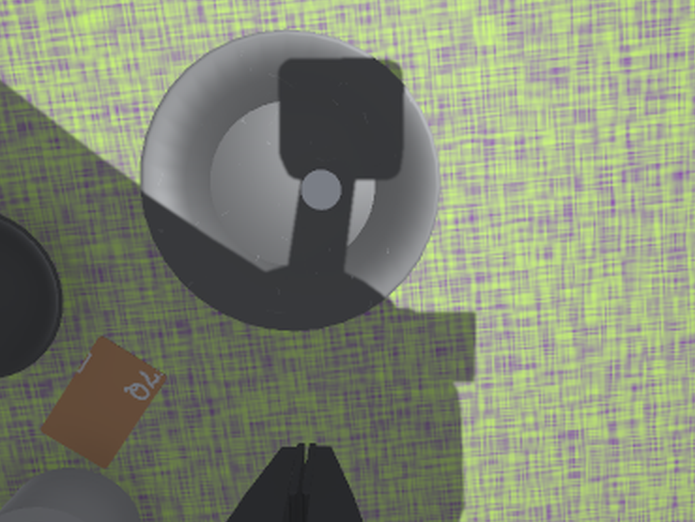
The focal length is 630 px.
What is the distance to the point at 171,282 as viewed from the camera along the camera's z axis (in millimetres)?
424

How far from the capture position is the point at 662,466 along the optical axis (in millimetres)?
448

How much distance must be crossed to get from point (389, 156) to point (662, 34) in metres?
0.186

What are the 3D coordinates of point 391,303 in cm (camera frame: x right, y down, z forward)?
(3.0, 2.9, 42.5)

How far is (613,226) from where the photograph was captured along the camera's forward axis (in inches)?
16.25

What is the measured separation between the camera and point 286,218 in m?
0.410

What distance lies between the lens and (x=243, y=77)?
0.385 m

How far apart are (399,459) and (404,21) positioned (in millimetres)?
297

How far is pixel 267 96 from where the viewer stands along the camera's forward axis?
39.3 centimetres

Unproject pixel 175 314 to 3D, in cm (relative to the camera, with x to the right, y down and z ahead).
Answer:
(-11.7, 3.6, 42.9)

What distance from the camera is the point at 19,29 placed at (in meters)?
0.392

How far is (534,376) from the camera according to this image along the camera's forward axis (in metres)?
0.435

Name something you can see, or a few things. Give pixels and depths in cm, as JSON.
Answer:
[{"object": "coin", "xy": [322, 190], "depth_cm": 40.4}, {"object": "plate", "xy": [258, 164], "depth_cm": 40.3}, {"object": "card", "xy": [104, 402], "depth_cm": 44.2}]
